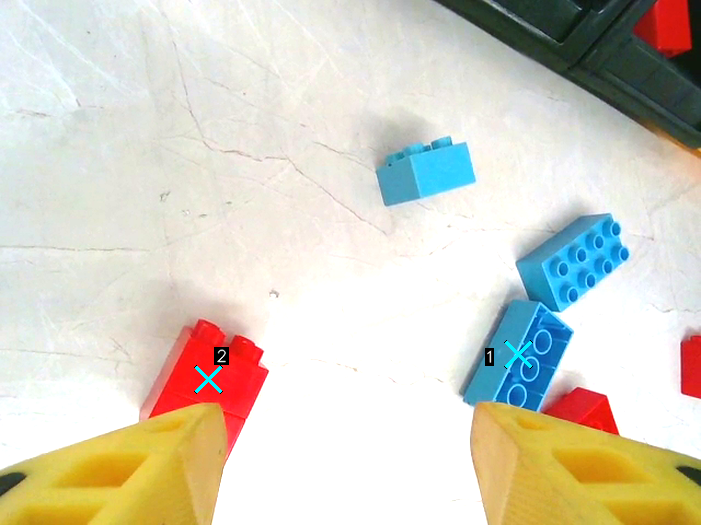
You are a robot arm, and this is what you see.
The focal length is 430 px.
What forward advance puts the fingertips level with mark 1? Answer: 11.6 centimeters
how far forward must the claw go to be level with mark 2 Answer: 4.9 centimeters
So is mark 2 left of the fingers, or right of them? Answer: Left
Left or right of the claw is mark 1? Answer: Right
